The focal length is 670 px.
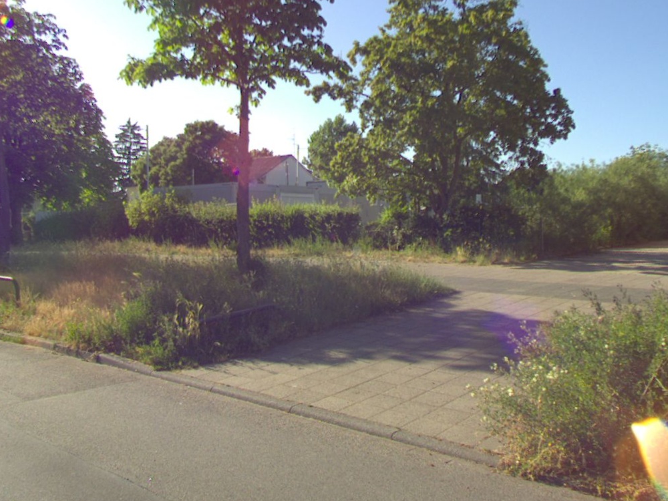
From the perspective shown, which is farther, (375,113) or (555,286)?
(375,113)

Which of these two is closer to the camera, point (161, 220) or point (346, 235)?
point (346, 235)

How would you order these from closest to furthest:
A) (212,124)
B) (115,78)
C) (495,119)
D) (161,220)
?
1. (115,78)
2. (495,119)
3. (161,220)
4. (212,124)

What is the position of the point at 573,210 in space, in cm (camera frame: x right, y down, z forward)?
(619, -104, 1763)

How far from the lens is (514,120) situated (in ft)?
51.8

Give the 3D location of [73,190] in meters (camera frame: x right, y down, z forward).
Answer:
(-15.08, -3.40, 37.70)

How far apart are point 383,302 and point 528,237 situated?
8307mm

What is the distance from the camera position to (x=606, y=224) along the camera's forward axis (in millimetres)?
18585

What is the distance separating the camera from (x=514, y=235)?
17.1 meters

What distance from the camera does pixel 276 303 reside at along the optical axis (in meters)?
8.45

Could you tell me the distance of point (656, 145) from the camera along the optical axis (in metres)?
31.1

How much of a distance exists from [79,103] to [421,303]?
1023 cm

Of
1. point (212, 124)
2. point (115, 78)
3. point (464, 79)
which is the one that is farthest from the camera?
point (212, 124)

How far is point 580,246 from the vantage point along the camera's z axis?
60.0 ft

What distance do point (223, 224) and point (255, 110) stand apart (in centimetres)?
1292

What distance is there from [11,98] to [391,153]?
32.0 feet

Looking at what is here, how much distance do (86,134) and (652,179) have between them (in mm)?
30272

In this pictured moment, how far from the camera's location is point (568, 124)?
16.3 m

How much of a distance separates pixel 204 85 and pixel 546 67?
42.8 feet

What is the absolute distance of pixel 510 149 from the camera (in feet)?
55.5

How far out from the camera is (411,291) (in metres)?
10.3

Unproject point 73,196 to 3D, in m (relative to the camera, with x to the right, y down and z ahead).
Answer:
(-15.05, -3.04, 37.59)

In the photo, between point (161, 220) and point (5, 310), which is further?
point (161, 220)
